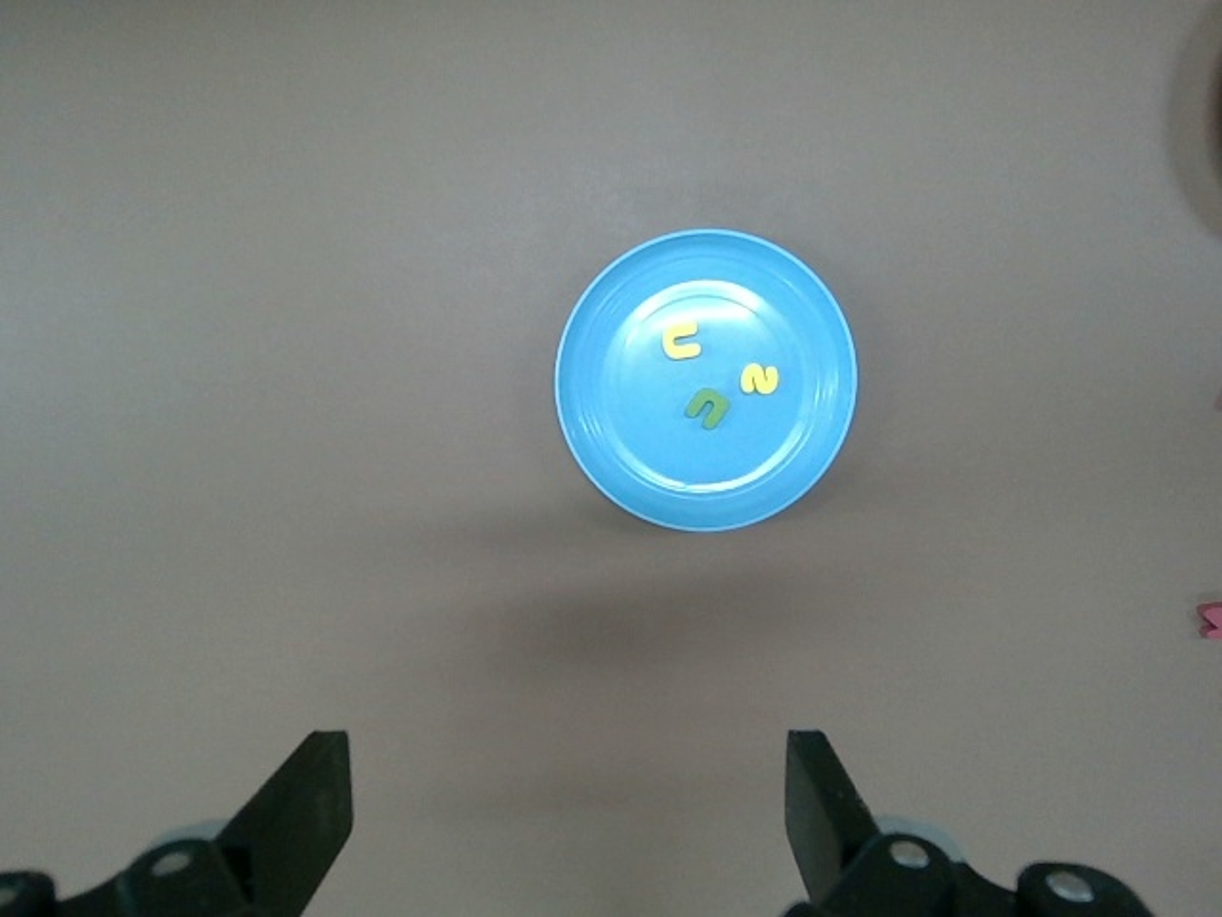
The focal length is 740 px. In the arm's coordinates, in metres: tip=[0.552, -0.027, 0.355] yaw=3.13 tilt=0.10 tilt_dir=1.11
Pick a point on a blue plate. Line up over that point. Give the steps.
Blue plate: at (629, 432)
Where the gripper would land: (624, 465)
Offset right in the image ~ 0.004 m
Offset up in the image ~ 0.022 m
Image right, in the arm's axes = (cos(yaw), sin(yaw)) = (cos(3.13), sin(3.13)) = (-1.000, 0.012)
Image up, in the arm's axes = (-sin(yaw), cos(yaw)) = (-0.012, -1.000)
Move = offset right * image right + offset up * image up = 0.004 * (-1.000, 0.012) + 0.022 * (-0.012, -1.000) = (-0.004, -0.022) m
New position = tip + move = (0.552, -0.027) + (-0.004, -0.022) = (0.548, -0.049) m
Length of the move = sqrt((-0.004)**2 + (-0.022)**2) = 0.022 m
Lined up already (within 0.02 m)? 0.022 >= 0.02, so no
